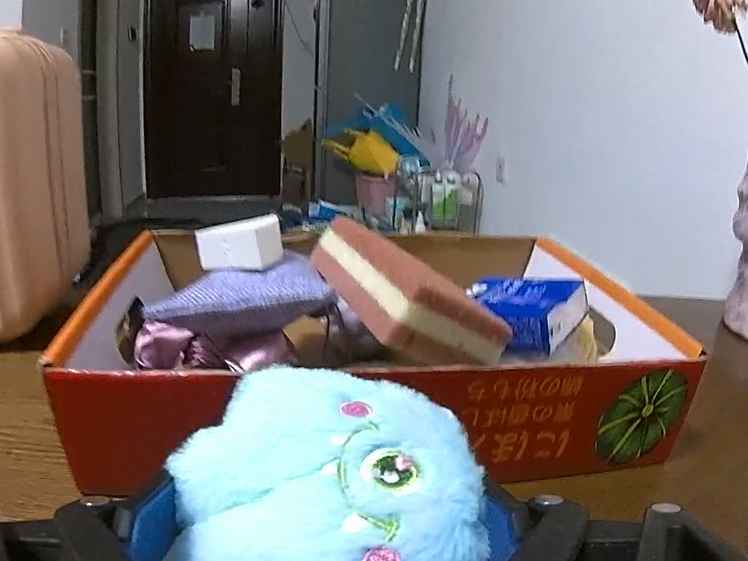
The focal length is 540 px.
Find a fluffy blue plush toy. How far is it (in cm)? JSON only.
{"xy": [327, 502], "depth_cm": 11.5}
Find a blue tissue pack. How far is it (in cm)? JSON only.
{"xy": [533, 310], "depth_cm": 26.5}
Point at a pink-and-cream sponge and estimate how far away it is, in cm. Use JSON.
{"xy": [406, 300], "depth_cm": 22.7}
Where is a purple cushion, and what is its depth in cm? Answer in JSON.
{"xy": [240, 296], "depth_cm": 24.9}
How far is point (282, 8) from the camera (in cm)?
393.5
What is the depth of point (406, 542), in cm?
11.0
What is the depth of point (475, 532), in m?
0.118
